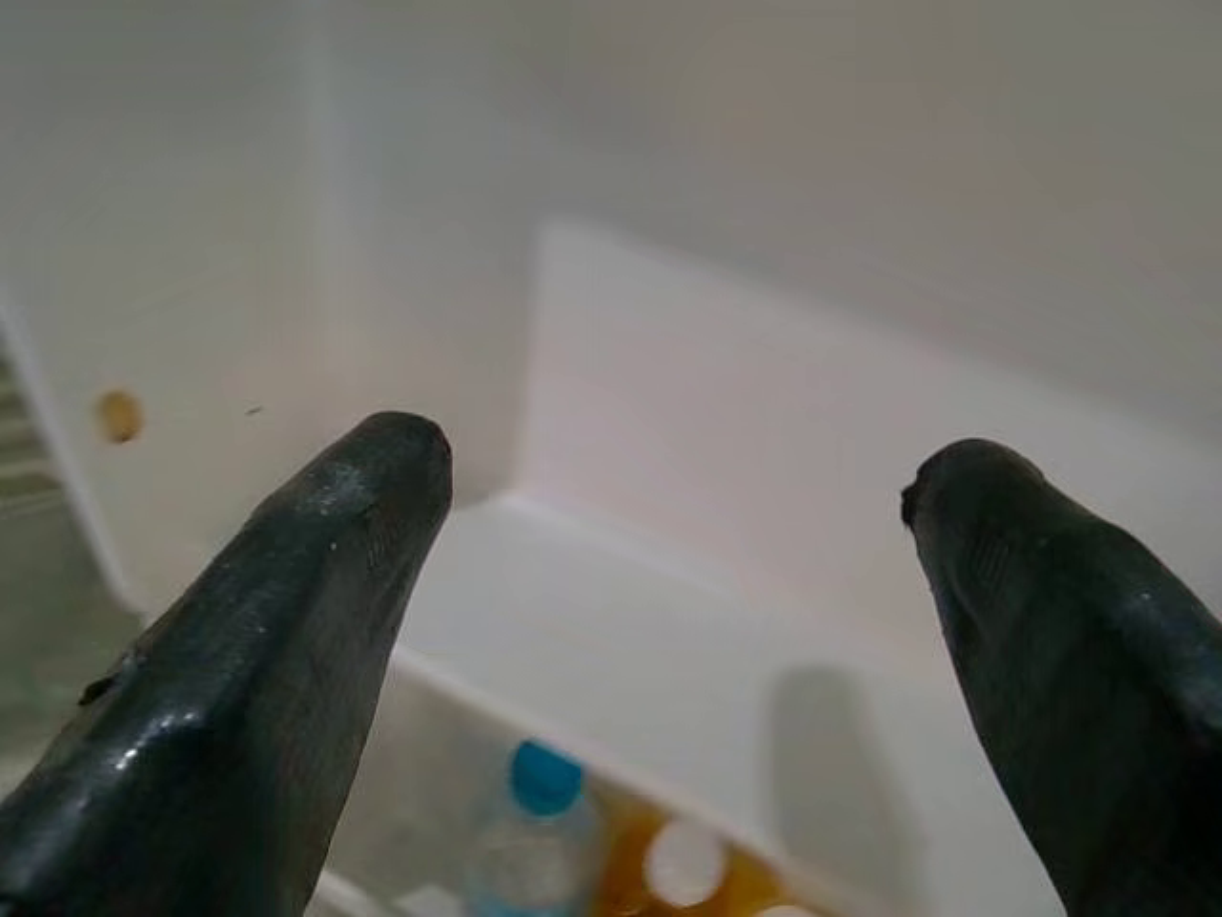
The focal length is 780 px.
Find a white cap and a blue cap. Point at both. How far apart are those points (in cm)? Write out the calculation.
White cap: at (684, 862), depth ~ 29.3 cm
Blue cap: at (545, 780), depth ~ 33.5 cm
Difference across the image ~ 5.8 cm
Depth difference = 33.5 - 29.3 = 4.2 cm
Straight-line distance = sqrt(difference across the image**2 + depth difference**2) = sqrt(5.8**2 + 4.2**2) = 7.2 cm
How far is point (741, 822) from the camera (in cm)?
17.4
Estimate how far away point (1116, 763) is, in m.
0.064
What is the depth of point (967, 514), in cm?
8.8
